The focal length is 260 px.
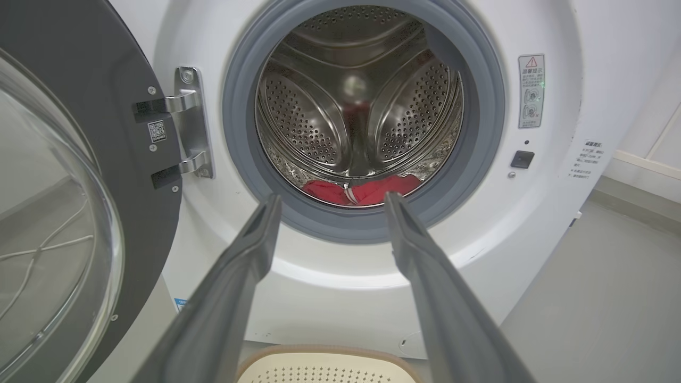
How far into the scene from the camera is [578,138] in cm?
28.6

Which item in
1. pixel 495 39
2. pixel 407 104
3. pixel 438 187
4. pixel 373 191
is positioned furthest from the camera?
pixel 407 104

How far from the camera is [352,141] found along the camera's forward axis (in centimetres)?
72.5

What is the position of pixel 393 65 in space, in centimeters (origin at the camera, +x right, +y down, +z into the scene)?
(13.1, -28.5, 62.2)

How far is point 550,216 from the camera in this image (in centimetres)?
34.0

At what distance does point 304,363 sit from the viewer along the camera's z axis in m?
0.428

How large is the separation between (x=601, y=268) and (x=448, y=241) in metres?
0.850

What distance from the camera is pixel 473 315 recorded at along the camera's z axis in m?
0.056

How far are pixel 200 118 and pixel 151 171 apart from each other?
8.5 centimetres

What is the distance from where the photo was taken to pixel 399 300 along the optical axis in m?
0.439

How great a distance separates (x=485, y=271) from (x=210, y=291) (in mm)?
428

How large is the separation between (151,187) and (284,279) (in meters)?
0.239

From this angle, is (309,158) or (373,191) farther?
(309,158)

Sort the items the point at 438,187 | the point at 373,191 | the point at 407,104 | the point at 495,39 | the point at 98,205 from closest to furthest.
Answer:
the point at 98,205 → the point at 495,39 → the point at 438,187 → the point at 373,191 → the point at 407,104

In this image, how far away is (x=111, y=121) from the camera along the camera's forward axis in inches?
8.84

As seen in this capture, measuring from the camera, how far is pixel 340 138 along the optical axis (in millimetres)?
718

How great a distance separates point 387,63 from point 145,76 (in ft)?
1.693

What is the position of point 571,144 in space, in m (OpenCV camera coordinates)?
(0.264, -0.046, 0.290)

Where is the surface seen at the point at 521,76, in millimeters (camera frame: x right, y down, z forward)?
(196, -117, 276)

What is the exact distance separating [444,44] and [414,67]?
0.351 m

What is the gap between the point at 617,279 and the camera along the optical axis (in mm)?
792

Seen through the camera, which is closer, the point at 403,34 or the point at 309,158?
the point at 403,34

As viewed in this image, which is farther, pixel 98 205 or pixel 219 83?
pixel 219 83
